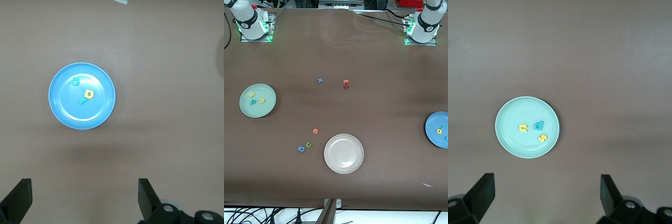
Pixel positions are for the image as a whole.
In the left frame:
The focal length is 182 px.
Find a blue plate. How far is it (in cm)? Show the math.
Location: (81, 96)
Endpoints: (48, 96), (115, 96)
Apparent size = 115 − 48 = 67 px
Physical size ≈ 19.9 cm
Depth = focal length × physical size / apparent size = 182 × 19.9 / 67 = 54.1 cm
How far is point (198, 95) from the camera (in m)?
0.55
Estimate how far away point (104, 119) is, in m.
0.54
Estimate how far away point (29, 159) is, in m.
0.59
